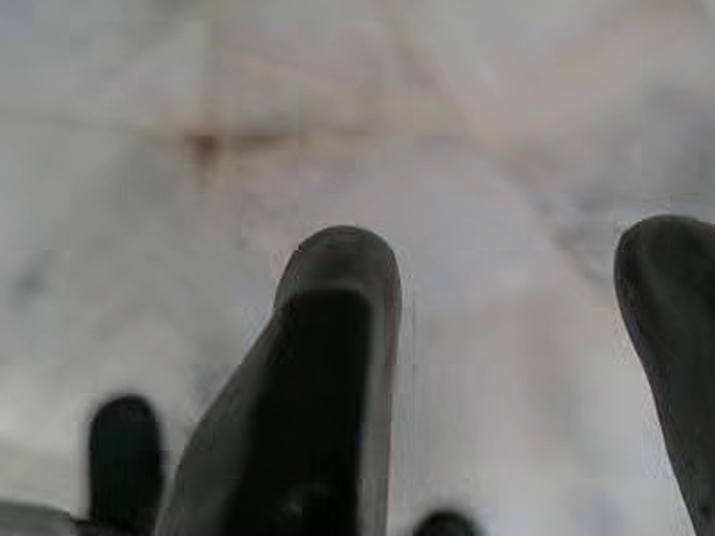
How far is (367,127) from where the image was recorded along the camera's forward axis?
2.267 ft

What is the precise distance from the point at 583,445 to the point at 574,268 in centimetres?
15.9

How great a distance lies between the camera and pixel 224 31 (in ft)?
2.414

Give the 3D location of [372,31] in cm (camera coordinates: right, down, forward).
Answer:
(1.6, -23.6, 70.7)

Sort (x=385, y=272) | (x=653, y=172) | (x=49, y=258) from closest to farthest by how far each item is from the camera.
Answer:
(x=385, y=272) → (x=653, y=172) → (x=49, y=258)

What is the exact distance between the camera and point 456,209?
2.215 feet

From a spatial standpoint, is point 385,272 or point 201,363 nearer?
point 385,272

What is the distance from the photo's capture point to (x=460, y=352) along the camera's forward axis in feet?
2.186

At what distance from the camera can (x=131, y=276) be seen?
2.330 ft

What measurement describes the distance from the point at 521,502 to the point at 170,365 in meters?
0.343

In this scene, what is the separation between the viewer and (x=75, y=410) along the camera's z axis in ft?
2.320

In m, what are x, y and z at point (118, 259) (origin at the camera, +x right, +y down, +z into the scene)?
(-0.227, -0.009, 0.714)

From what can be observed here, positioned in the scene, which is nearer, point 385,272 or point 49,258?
point 385,272

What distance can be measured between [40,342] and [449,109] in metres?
0.449

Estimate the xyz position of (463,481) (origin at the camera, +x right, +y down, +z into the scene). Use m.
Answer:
(0.096, 0.191, 0.658)

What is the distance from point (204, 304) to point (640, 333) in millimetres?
631

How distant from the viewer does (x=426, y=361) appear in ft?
2.196

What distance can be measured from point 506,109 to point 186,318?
1.187 ft

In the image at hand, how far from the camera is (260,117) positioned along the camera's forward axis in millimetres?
707

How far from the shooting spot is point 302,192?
0.692 meters

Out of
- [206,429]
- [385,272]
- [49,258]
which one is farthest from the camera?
[49,258]

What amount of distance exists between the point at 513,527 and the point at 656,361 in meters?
0.614
